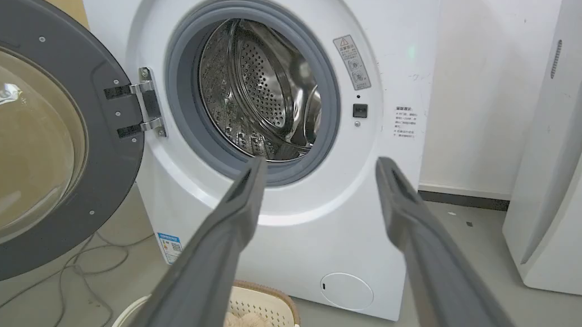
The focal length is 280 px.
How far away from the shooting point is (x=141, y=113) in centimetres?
54.6

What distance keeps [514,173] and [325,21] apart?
0.833 meters

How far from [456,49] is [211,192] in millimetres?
773

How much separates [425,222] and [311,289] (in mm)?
608

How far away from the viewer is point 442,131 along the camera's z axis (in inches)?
33.54

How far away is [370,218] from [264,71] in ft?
1.884

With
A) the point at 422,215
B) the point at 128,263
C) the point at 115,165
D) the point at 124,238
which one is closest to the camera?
the point at 422,215

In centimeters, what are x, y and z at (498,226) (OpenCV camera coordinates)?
(66.1, 20.2, 82.3)

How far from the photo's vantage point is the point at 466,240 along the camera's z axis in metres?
0.789

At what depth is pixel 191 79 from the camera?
0.564 metres

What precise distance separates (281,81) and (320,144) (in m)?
0.441

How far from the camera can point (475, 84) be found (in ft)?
2.495

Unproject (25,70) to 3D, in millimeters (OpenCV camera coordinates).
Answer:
(-383, -134, 408)

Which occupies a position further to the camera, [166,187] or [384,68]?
[166,187]

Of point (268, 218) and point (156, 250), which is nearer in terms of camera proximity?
point (268, 218)

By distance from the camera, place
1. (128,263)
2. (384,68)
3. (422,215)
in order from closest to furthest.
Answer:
(422,215), (384,68), (128,263)

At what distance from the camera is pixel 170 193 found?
0.642 m

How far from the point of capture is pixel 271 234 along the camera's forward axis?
1.920 ft

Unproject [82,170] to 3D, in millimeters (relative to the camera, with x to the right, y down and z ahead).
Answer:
(-361, 12, 503)

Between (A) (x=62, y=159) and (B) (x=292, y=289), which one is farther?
(B) (x=292, y=289)

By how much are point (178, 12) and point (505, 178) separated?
3.311 ft

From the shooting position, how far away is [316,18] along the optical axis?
38.2 cm

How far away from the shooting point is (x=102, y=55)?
0.472 m
